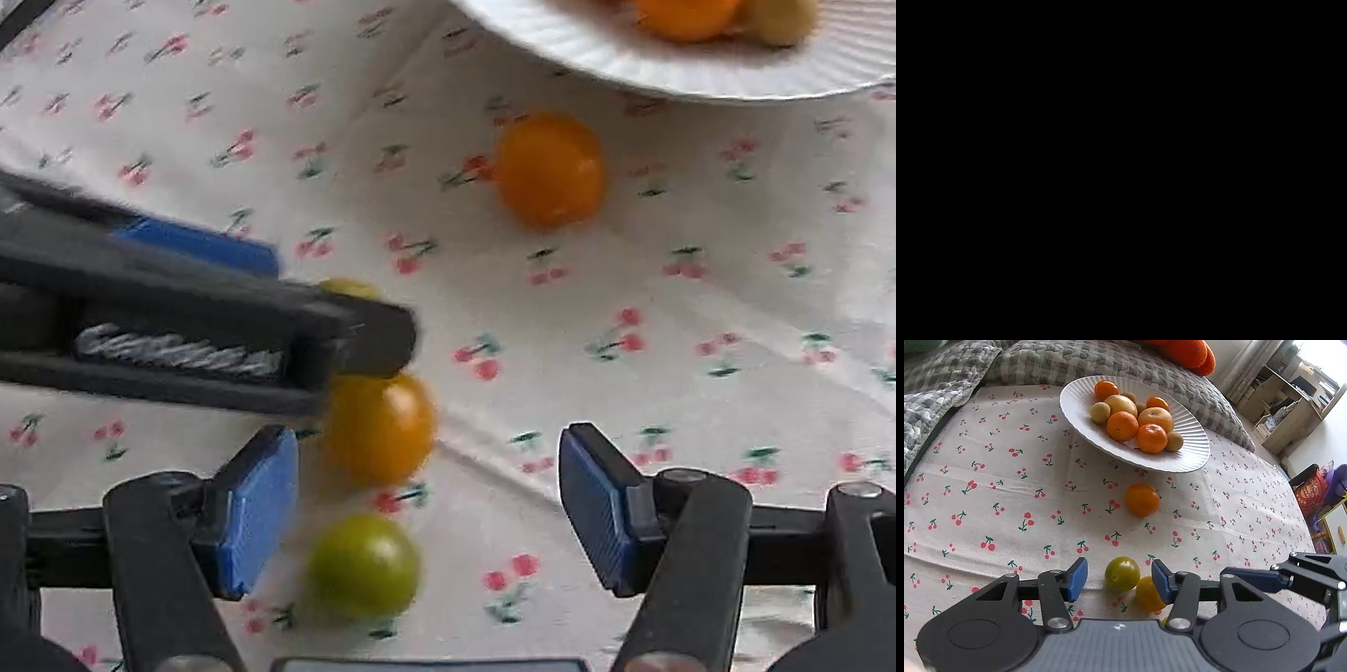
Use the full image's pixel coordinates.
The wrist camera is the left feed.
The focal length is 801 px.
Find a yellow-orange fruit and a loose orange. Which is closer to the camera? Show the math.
Yellow-orange fruit: pixel (381, 427), depth ≈ 19.8 cm
Loose orange: pixel (550, 168), depth ≈ 23.6 cm
Compare the depths: 19.8 < 23.6
Closer to the camera: yellow-orange fruit
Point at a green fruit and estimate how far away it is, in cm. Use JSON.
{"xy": [363, 567], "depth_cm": 18.0}
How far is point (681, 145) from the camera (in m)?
0.260
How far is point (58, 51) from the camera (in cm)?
33.8
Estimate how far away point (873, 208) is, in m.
0.234
